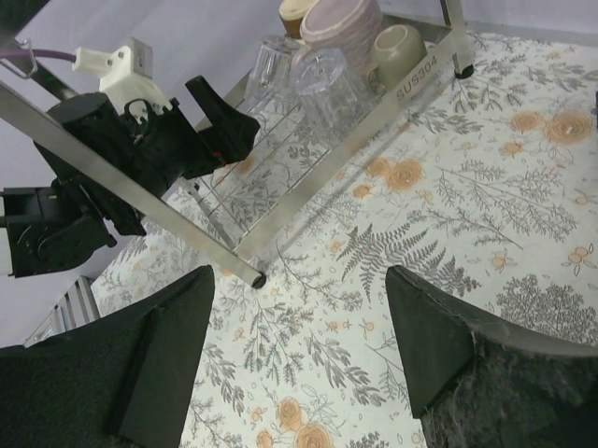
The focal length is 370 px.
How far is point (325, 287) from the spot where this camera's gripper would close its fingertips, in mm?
284

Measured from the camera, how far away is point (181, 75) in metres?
0.640

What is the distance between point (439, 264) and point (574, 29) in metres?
0.331

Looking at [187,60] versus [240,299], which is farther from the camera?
[187,60]

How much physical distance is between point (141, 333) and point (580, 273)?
0.356 metres

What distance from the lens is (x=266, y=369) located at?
41.5 cm

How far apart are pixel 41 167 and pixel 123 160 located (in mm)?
361

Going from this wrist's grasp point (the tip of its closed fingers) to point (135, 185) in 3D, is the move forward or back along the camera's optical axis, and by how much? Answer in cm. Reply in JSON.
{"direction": "forward", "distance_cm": 17.2}

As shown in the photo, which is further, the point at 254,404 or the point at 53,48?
the point at 53,48

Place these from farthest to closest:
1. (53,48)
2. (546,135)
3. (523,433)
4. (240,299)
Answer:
(53,48), (240,299), (546,135), (523,433)

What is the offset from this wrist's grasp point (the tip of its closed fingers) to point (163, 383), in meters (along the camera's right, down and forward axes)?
(-0.036, 0.023, -0.053)

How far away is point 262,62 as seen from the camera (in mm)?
500

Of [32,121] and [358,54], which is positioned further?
[358,54]

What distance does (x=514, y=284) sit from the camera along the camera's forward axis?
0.331 meters

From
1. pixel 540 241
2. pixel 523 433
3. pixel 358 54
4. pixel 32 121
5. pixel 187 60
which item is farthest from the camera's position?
pixel 187 60

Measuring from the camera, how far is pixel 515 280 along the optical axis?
332 millimetres

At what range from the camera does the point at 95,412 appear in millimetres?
66

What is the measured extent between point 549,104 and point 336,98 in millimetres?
233

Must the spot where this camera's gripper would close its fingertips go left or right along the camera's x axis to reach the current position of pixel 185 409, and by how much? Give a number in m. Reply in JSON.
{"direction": "left", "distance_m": 0.036}

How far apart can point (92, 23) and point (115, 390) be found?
63.1cm

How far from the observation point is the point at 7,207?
0.308 metres

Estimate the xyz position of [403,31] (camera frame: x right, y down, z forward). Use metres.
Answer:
(0.114, -0.223, 0.409)

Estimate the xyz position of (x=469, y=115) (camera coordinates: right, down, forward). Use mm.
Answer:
(203, -137, 441)

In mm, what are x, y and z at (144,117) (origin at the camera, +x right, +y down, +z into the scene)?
(-162, -114, 374)

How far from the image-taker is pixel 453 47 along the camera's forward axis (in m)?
0.430

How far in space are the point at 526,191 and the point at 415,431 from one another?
25.3 cm

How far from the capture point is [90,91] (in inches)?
22.47
